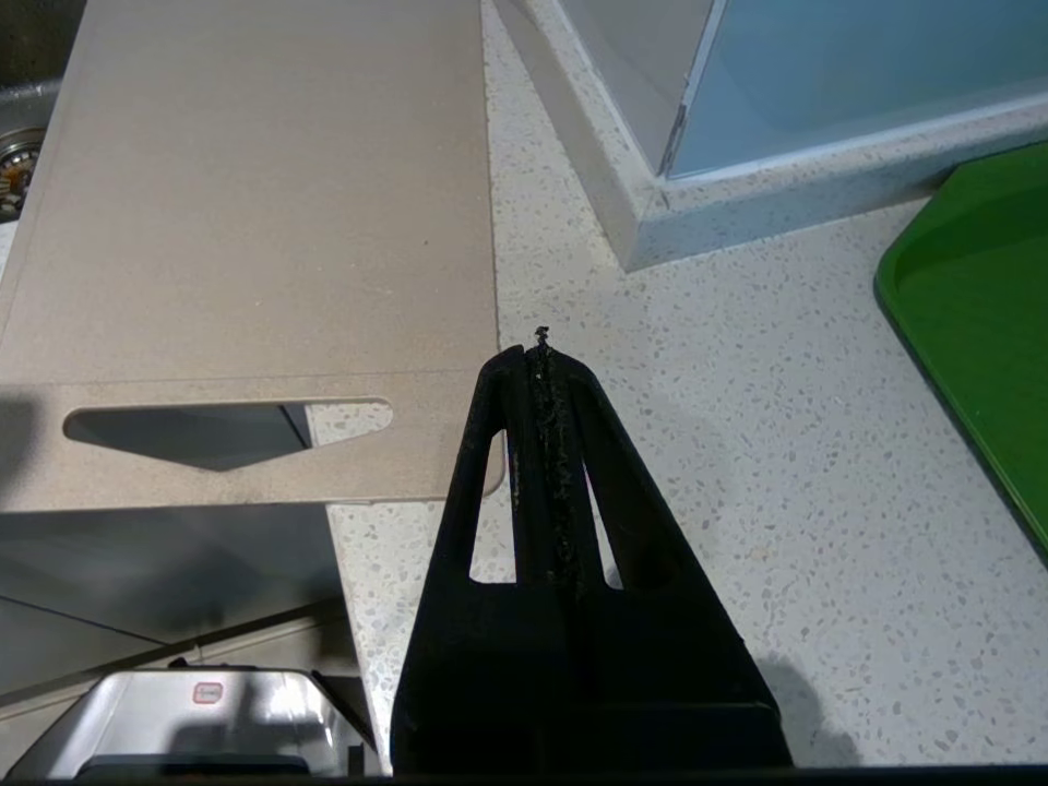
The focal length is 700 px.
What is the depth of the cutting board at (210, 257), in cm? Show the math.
Physical size ~ 26.4 cm
Edge pixels: (8, 257), (493, 257)
Apparent size = 493 - 8 = 485 px
Distance from the camera = focal length * physical size / apparent size = 700 * 26.4 / 485 = 38.1 cm
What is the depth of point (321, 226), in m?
0.384
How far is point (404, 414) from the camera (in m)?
0.331
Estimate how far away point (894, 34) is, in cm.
29.1
